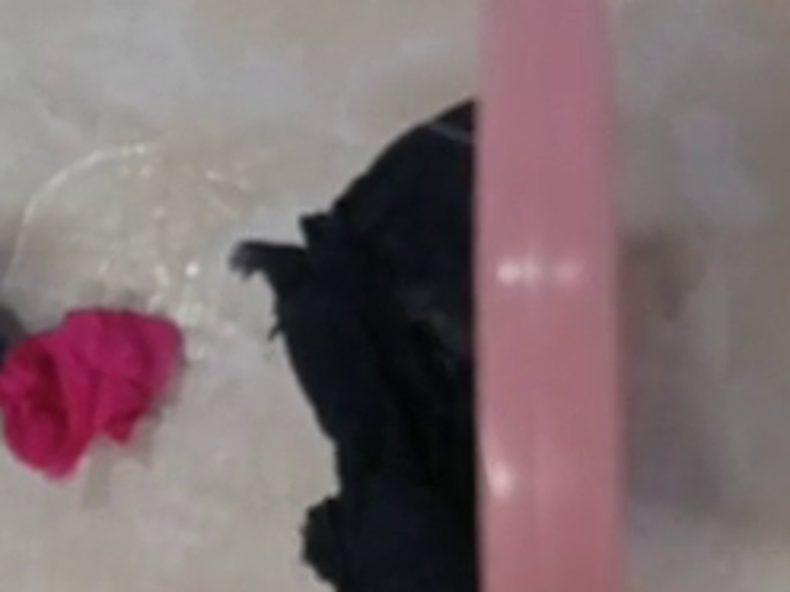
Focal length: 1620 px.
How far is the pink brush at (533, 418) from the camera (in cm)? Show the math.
Actual span ~ 1.1 cm
Endpoints: (478, 420), (622, 417)
Span in pixels = sqrt((622 - 478)**2 + (420 - 417)**2) = 144 px
Depth = focal length * actual span / span in pixels = 1620 * 1.1 / 144 = 12.4 cm
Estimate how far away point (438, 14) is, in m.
0.314
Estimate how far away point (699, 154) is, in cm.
30.9
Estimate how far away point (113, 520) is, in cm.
28.6
